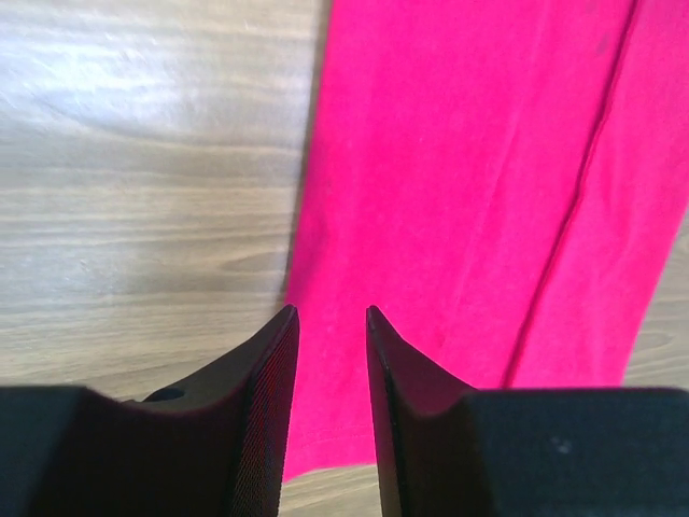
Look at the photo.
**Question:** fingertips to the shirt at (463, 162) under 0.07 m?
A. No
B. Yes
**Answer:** A. No

